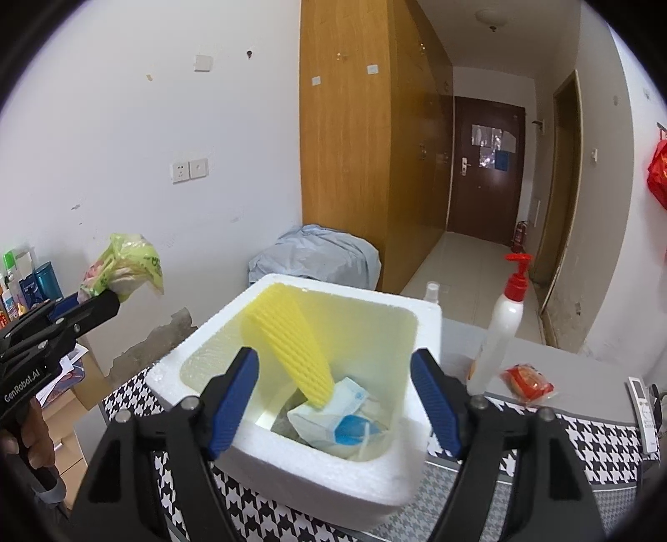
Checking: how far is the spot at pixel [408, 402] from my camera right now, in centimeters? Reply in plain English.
The spot at pixel [408, 402] is at a depth of 13 cm.
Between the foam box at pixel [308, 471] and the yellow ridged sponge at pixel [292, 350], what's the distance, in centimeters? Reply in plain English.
A string stretched from the foam box at pixel [308, 471] to the yellow ridged sponge at pixel [292, 350] would measure 13 cm.
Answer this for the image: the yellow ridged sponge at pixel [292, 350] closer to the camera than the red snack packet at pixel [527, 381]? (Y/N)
Y
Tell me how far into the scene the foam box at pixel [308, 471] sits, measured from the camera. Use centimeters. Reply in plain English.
From the lens, the foam box at pixel [308, 471] is about 9 cm away.
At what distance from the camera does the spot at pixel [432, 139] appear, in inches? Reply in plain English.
Relative to the camera, the spot at pixel [432, 139] sits at a depth of 75 in.
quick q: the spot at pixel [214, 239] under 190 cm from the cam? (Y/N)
Y
